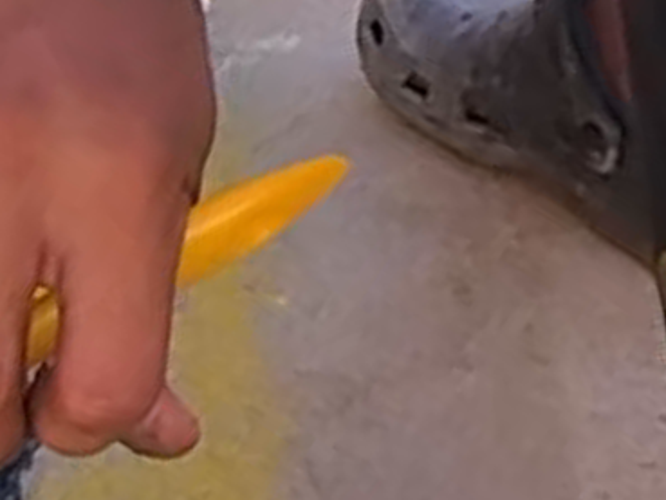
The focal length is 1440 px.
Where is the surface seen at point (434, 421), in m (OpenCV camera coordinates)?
(0.036, 0.062, 0.531)

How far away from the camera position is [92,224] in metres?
0.28

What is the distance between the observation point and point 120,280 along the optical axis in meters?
0.28

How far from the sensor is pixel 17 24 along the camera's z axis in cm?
29.7

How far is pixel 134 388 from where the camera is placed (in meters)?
0.28

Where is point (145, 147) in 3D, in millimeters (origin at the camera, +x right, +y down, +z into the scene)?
(-37, -20, 283)

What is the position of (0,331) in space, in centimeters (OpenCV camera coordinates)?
(-6.4, 1.6, 27.3)

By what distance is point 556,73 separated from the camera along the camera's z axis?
0.59 m

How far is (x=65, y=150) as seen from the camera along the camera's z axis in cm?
27.7

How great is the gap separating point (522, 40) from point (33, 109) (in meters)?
0.37

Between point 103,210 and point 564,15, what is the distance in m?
0.34

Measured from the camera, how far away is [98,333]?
0.28 m

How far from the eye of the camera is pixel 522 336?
56.1 cm

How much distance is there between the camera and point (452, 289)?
59.1cm
